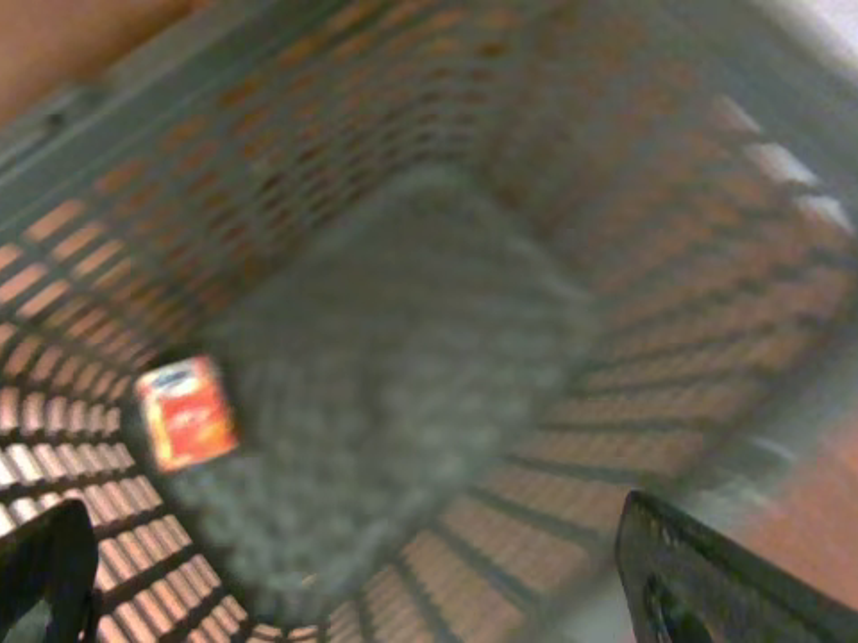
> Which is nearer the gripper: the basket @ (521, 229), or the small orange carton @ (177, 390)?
The small orange carton.
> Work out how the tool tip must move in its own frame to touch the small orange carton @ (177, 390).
136 mm to the left, 161 mm down and 292 mm forward.
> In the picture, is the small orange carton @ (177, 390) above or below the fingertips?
Above.
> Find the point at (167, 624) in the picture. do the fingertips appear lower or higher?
Higher.
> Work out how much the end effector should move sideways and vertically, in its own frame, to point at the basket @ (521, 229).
132 mm to the right and 70 mm down.
